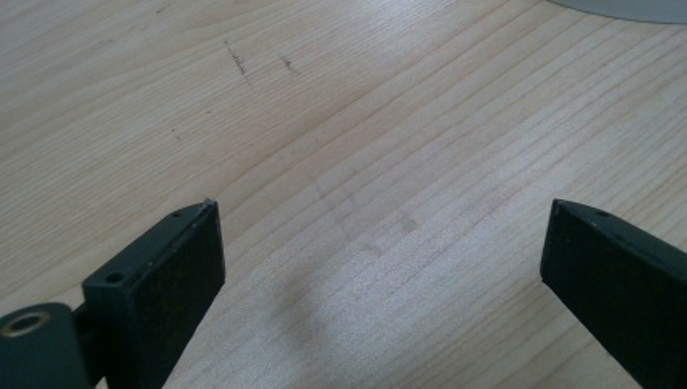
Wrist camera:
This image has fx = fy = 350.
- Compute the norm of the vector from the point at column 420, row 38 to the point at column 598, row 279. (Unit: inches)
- about 5.3 inches
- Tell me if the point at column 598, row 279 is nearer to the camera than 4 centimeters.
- no
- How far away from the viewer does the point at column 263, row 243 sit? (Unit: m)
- about 0.139 meters
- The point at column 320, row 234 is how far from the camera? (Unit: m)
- about 0.137 meters
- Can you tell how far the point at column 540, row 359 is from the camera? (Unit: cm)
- about 10.8 centimeters
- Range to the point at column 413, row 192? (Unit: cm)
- about 13.8 centimeters
